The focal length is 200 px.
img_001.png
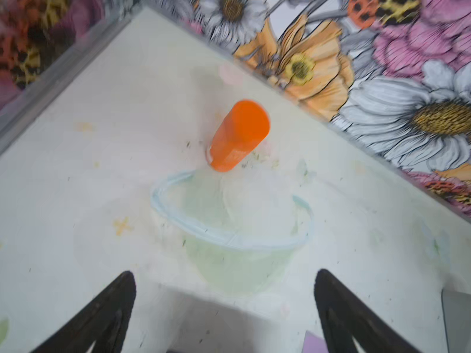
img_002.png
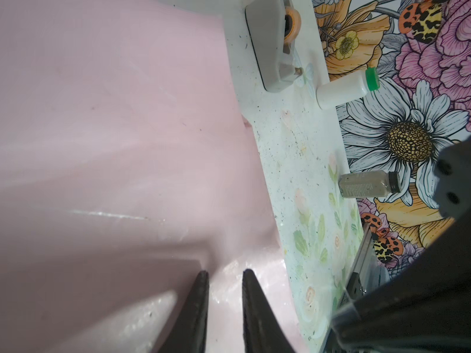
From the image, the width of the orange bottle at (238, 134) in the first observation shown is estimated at 0.05m.
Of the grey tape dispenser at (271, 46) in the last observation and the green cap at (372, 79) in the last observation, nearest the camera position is the grey tape dispenser.
